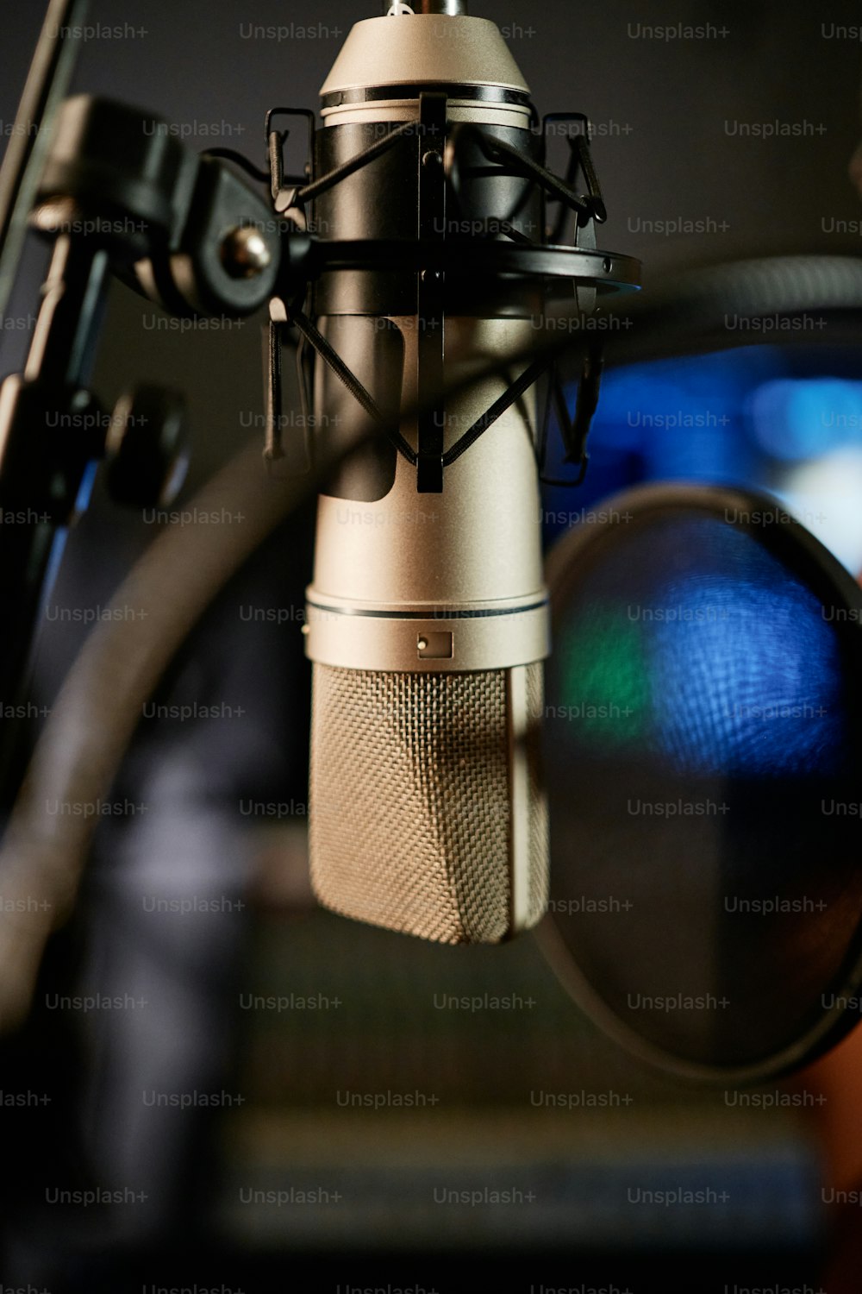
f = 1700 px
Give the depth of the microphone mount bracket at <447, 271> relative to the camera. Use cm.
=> 34.9
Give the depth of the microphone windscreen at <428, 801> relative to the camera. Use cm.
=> 41.5
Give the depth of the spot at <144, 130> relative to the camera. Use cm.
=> 31.4
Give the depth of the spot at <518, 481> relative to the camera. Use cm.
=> 40.5
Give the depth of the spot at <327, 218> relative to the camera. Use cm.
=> 39.1
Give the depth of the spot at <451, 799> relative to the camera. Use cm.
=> 41.5
